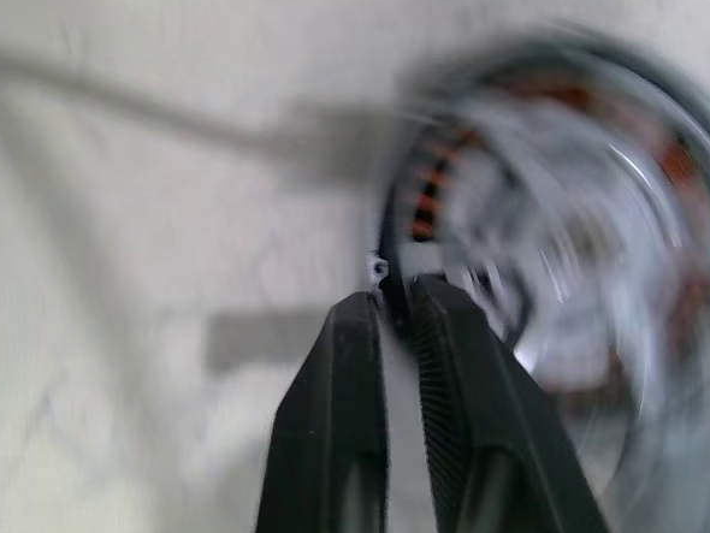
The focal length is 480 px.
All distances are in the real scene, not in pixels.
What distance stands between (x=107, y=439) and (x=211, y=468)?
2.6 centimetres

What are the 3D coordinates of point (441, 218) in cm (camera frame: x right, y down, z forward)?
(2.1, -1.2, 11.6)

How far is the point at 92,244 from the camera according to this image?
11.2 cm

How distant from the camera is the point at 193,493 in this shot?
11.6 centimetres

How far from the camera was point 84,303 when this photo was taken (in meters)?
0.111

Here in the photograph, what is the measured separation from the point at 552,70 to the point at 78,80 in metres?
0.120

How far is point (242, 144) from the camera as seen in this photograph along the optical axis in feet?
0.395

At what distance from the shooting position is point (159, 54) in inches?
4.59

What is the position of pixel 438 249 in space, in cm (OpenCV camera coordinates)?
(2.0, -0.4, 11.4)

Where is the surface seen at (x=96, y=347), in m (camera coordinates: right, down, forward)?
(-0.062, 0.019, 0.112)

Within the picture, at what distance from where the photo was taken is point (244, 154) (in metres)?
0.121

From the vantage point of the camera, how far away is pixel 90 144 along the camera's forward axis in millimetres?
114

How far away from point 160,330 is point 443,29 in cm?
10.8

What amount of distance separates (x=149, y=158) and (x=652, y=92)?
0.133 meters

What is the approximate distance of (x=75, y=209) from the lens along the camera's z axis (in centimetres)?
11.2

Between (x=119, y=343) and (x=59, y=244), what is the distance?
2.7 cm

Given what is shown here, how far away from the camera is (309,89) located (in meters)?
0.123

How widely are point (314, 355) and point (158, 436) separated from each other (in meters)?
0.063
